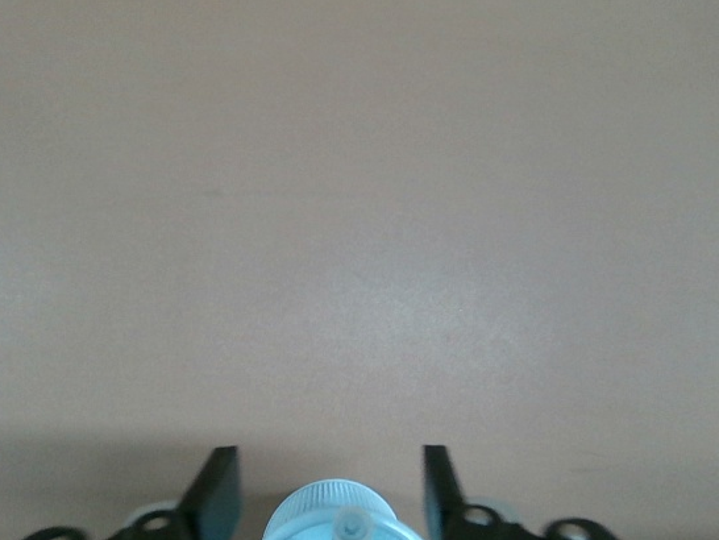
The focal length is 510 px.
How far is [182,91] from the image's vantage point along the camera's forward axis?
0.330m

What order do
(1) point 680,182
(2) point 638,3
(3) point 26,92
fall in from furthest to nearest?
(2) point 638,3 → (1) point 680,182 → (3) point 26,92

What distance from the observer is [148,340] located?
0.294 meters

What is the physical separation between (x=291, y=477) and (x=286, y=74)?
0.253m

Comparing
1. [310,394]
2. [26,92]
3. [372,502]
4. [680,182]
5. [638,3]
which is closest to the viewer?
[372,502]

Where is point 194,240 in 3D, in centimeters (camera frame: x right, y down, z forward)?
(-10.0, -1.8, 30.9)

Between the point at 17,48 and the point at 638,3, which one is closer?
the point at 17,48

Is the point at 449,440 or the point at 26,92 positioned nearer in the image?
the point at 449,440

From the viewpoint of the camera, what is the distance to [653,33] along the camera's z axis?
37.7 cm

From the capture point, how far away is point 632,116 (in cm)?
36.0

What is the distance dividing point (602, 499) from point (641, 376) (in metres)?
0.081

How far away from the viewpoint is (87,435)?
0.280m

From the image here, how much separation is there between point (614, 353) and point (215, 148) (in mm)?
285

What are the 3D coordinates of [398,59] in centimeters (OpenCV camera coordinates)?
(2.7, -14.3, 35.0)

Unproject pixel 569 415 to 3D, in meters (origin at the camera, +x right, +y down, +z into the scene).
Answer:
(0.129, 0.090, 0.309)

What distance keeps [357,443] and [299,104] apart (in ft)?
0.709

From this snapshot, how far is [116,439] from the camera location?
0.281 meters

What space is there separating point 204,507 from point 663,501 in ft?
0.982

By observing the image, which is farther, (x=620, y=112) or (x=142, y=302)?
(x=620, y=112)

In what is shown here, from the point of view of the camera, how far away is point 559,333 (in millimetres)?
319

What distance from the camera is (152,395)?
288mm

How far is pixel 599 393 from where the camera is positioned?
1.030 feet

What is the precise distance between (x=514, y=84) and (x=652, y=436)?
248 millimetres
